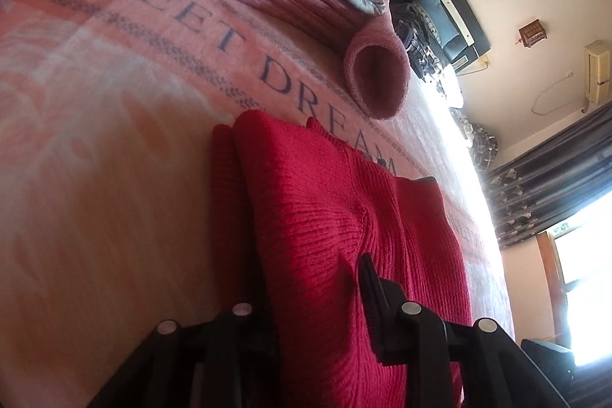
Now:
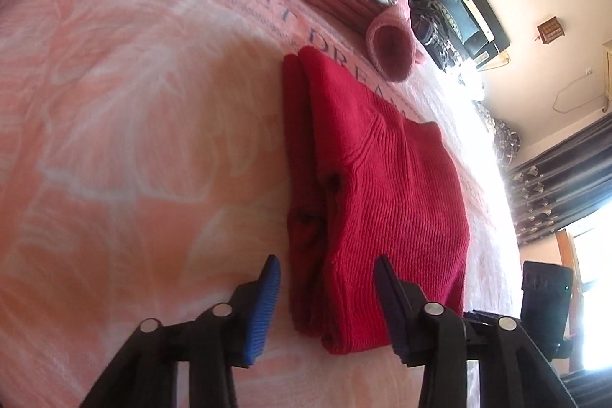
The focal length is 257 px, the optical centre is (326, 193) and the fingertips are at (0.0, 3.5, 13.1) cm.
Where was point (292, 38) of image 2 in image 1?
[233, 81]
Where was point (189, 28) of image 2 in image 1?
[51, 111]
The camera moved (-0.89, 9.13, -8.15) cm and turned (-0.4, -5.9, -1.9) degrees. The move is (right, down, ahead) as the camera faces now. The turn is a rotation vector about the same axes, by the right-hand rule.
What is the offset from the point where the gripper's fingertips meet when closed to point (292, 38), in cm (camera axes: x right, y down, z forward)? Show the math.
Same point in image 1: (233, 81)
Lens distortion: too large to triangulate
Depth by eye: about 24.8 cm
Right of the camera: about -3.8 cm
Down from the camera: about -17.4 cm
From the fingertips = (right, down, depth) - fingertips = (-3.8, -17.4, 24.8) - (0.0, 3.5, 13.1) = (-3.8, -20.9, 11.7) cm
Between the fingers? no
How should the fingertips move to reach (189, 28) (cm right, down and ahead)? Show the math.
Same point in image 1: (51, 111)
Lens distortion: too large to triangulate
Depth by eye: about 15.3 cm
Right of the camera: about -11.0 cm
Down from the camera: about -13.3 cm
From the fingertips = (right, down, depth) - fingertips = (-11.0, -13.3, 15.3) - (0.0, 3.5, 13.1) = (-11.0, -16.8, 2.2) cm
Between the fingers? no
